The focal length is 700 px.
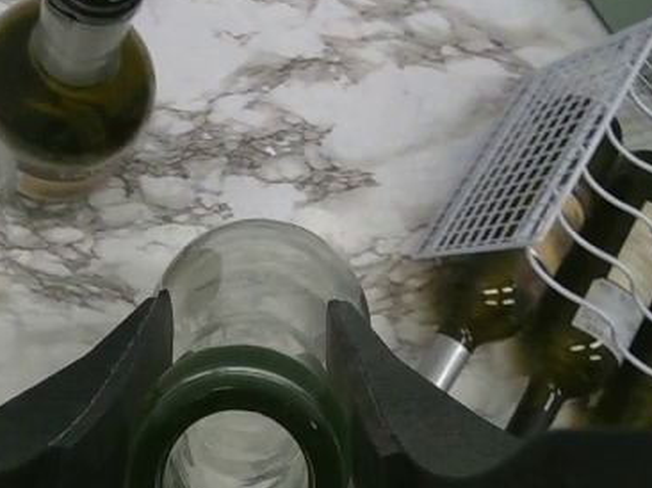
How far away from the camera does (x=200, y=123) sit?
1.622 feet

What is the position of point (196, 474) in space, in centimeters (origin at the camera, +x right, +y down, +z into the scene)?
(-2.2, 4.0, 12.1)

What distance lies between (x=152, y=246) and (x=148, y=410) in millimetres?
376

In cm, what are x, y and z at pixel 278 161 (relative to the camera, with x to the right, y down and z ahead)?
(-3.6, -6.2, 51.8)

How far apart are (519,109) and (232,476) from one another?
508 millimetres

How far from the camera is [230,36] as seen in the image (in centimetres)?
51.1

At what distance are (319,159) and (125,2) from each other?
1.135ft

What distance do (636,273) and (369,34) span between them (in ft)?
0.913

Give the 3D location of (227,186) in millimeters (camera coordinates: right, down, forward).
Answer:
(-72, -42, 499)

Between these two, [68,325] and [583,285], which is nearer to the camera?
[68,325]

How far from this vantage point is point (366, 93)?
1.820 feet

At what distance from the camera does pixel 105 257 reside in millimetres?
459

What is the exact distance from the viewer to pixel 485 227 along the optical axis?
1.595 feet

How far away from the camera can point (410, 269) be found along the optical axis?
557 mm

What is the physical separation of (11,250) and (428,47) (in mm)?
364

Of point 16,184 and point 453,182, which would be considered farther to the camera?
point 453,182

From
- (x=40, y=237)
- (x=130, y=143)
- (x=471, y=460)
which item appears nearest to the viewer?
(x=471, y=460)

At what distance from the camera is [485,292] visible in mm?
498

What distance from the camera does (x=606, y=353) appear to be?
0.531m

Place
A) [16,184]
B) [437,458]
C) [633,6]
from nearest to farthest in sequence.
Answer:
[437,458] < [16,184] < [633,6]

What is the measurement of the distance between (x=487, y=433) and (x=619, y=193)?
0.546 meters

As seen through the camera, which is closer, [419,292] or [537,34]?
[419,292]

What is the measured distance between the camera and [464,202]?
54.0cm
